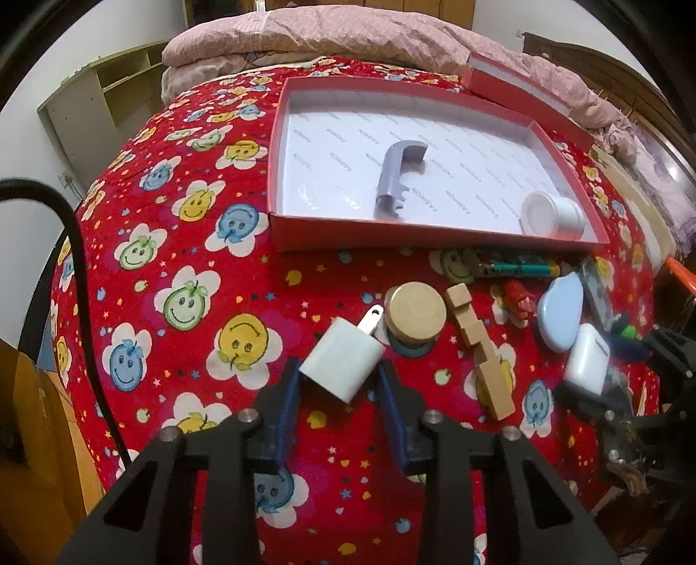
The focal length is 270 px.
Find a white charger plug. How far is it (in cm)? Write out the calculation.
Pixel: (343, 367)
Endpoints: (326, 330), (375, 365)
Size in pixels = sqrt((375 - 326)^2 + (365 - 330)^2) = 60 px
True size ≈ 2.5 cm
Distance from the camera = focal length * true size / size in pixels = 270 * 2.5 / 60 = 11.2 cm
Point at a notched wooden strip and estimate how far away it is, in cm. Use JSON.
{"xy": [483, 360], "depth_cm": 12.0}
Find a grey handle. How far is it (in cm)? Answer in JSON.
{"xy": [393, 178], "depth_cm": 14.6}
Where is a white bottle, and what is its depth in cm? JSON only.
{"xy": [550, 213], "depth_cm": 13.1}
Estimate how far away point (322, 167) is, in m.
0.168
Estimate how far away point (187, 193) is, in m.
0.160
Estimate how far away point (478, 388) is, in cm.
12.1
